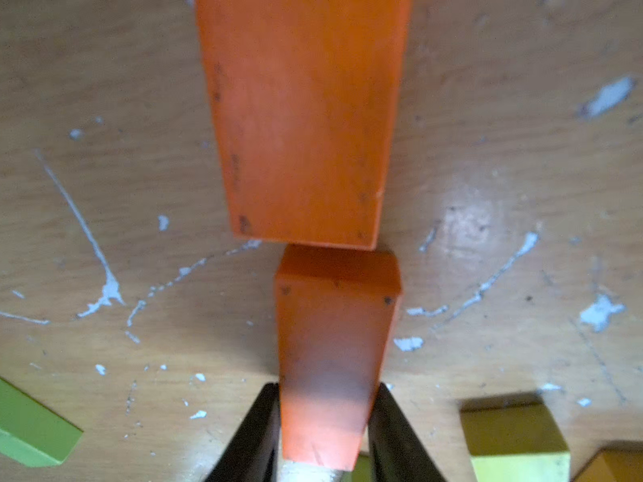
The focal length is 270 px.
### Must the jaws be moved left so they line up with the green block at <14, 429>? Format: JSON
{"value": true}

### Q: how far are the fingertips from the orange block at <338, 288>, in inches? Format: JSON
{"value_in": 2.2}

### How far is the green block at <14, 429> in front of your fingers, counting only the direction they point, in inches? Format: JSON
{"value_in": 0.6}

